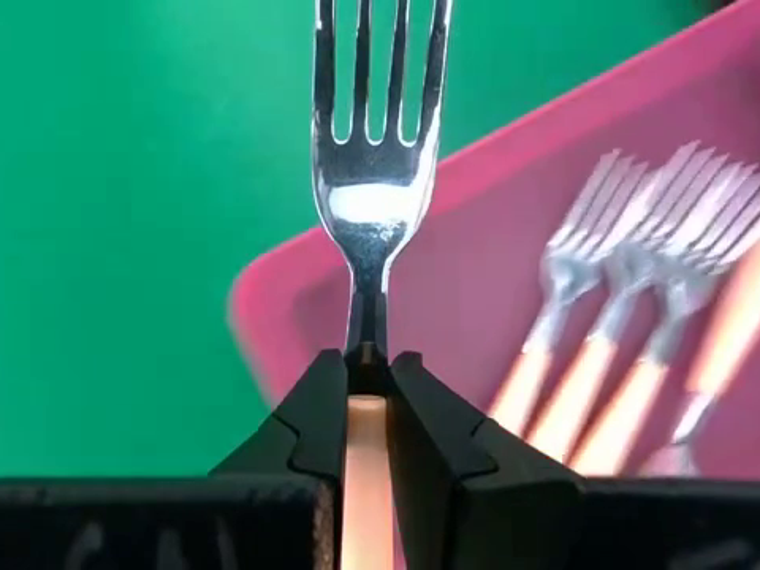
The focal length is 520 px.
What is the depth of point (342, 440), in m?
0.071
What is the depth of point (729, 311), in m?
0.219
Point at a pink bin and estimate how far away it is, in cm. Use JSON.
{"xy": [718, 87], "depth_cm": 23.0}
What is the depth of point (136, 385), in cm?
25.4
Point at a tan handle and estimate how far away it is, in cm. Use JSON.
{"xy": [556, 428], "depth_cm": 22.1}
